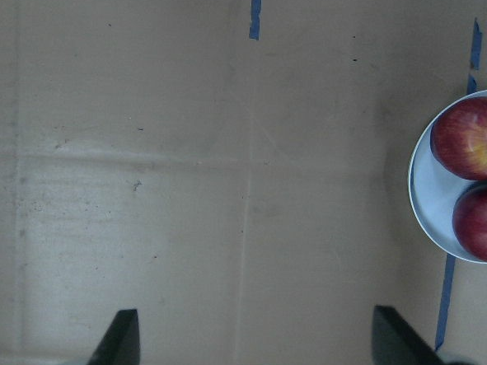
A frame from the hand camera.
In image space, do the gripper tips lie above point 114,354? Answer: yes
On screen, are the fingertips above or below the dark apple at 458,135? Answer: below
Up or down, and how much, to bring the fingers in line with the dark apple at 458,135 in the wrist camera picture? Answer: up: 7.8 cm
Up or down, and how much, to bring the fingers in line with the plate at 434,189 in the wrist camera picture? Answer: up: 2.3 cm
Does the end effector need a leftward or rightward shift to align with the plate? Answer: right
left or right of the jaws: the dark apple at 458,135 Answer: right
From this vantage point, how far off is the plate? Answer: 40.1 cm
